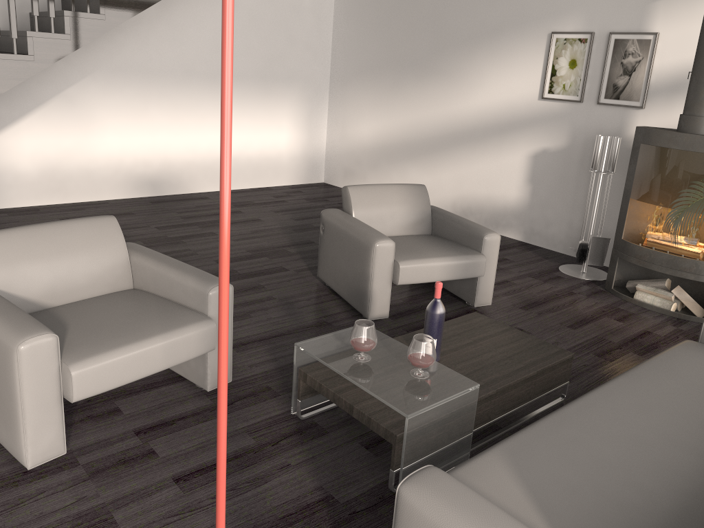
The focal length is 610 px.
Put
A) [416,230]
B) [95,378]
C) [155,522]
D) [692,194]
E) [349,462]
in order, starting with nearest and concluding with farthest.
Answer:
[155,522]
[95,378]
[349,462]
[692,194]
[416,230]

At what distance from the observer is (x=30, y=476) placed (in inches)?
86.3

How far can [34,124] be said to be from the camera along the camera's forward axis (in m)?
5.70

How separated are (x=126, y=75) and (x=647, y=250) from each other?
5030mm

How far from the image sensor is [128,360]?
2.31m

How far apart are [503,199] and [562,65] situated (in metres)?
1.35

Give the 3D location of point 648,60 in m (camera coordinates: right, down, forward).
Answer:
(2.33, -1.41, 4.78)

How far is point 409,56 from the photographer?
6.70 meters

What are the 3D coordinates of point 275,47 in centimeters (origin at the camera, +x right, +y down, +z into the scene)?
(-90, -226, 716)

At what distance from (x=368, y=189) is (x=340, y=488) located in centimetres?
237

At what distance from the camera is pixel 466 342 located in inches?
117

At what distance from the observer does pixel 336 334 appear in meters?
2.71

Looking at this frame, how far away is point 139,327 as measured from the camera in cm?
248

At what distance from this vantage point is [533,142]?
5664 mm

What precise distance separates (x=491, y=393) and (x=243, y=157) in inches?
210

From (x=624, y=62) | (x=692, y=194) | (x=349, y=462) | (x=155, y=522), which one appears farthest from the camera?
(x=624, y=62)

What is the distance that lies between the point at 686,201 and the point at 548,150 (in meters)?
1.68

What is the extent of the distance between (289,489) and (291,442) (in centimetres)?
29

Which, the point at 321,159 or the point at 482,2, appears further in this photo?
the point at 321,159

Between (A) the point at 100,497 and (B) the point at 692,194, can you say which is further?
(B) the point at 692,194

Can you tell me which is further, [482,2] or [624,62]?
[482,2]

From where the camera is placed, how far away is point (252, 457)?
2.39 metres

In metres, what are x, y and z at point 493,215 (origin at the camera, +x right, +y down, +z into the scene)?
(1.42, -0.25, 6.11)
